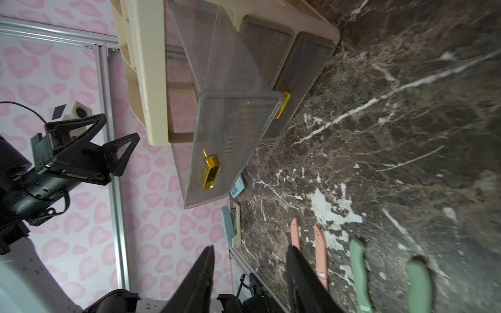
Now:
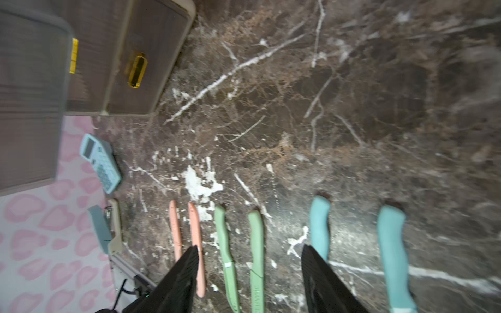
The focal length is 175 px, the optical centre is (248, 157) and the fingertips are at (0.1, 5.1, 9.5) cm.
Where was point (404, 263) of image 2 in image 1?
out of view
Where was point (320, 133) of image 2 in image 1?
out of view
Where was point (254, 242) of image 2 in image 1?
[416, 301]
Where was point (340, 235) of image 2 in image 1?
out of view
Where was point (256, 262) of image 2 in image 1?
out of view
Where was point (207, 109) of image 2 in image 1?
[346, 134]
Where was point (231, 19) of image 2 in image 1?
[390, 37]
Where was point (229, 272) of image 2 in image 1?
out of view
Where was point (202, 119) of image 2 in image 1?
[339, 144]
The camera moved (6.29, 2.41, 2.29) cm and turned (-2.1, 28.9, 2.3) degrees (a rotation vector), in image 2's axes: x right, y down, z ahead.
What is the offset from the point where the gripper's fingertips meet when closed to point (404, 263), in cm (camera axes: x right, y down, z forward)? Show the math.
Match in image 1: out of view, so can't triangulate
Estimated depth ~ 15.5 cm
Right of the camera ~ 13.9 cm
Down from the camera ~ 8.8 cm
From the fingertips = (right, down, depth) - fingertips = (13.9, 8.8, 15.5) - (0.1, 5.1, 9.5) = (13.8, 3.7, 6.0) cm
Between the fingers? no
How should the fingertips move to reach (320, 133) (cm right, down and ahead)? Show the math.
Match in image 1: out of view, so can't triangulate
Estimated depth ~ 18.1 cm
Right of the camera ~ 7.4 cm
Down from the camera ~ -2.3 cm
From the fingertips = (right, down, depth) - fingertips = (7.4, -2.3, 18.1) - (0.1, 5.1, 9.5) = (7.3, -7.4, 8.6) cm
Between the fingers? no
